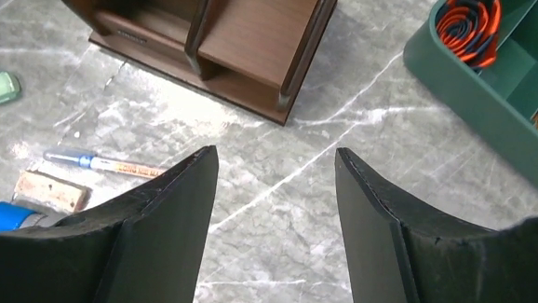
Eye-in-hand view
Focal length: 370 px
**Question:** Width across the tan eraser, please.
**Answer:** 2.4 cm.

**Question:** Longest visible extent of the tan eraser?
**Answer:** 5.8 cm.

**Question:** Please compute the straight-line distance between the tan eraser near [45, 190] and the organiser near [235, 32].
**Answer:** 21.7 cm.

